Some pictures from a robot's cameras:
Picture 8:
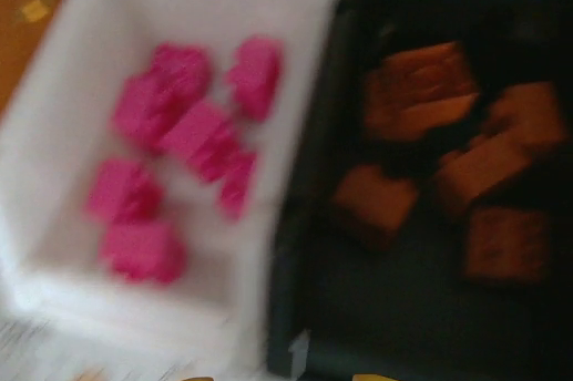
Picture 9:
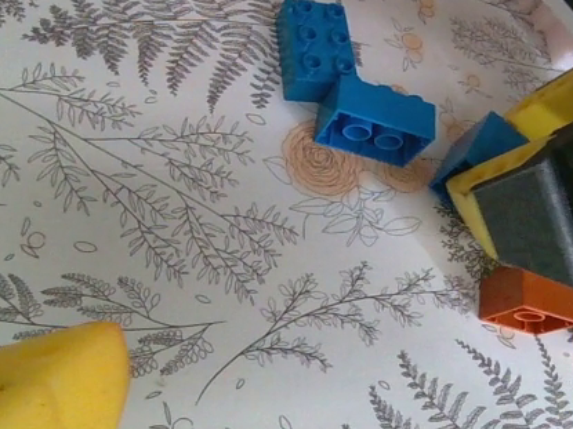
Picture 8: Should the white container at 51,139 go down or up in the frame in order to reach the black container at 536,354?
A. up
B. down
B

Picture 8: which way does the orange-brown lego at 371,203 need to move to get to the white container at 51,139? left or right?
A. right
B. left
B

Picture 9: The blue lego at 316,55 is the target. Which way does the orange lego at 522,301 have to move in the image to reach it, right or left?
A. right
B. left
B

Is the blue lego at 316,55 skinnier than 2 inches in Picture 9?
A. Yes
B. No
A

